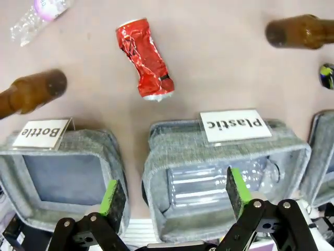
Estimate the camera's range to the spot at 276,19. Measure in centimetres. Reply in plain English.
27.1 centimetres or so.
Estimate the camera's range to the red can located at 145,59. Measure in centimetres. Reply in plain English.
Somewhere near 25.9 centimetres.
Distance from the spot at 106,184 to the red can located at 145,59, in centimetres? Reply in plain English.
roughly 26.7 centimetres
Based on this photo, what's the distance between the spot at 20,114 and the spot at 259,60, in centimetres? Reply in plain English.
I'd say 39.4 centimetres.
